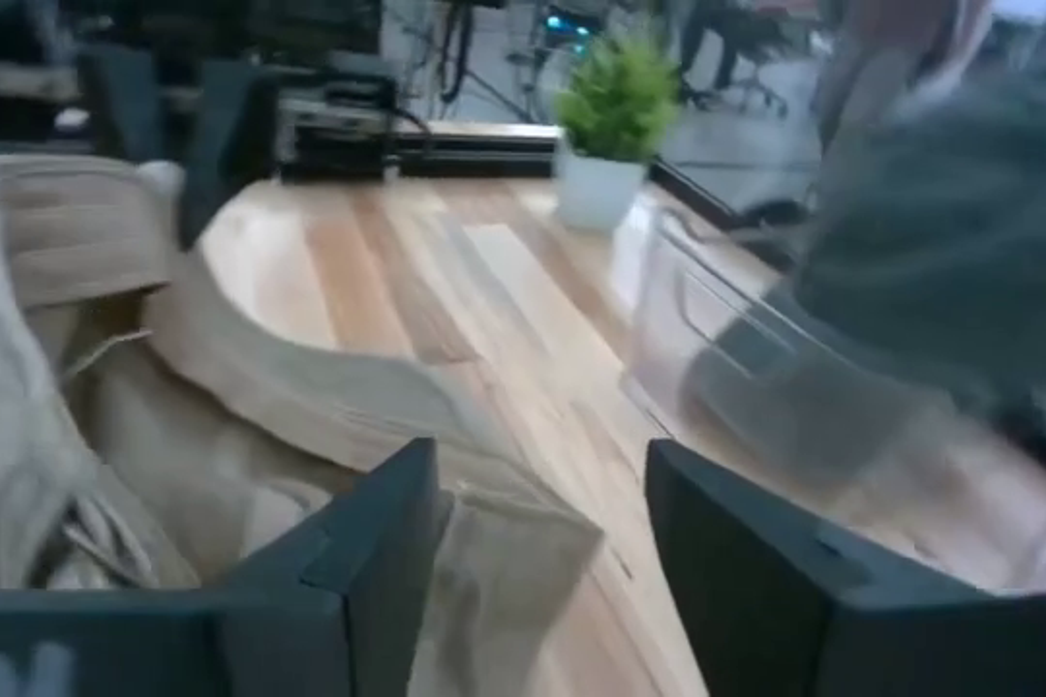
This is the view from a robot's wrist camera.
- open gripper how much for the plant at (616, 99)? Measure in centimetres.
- 9.0 cm
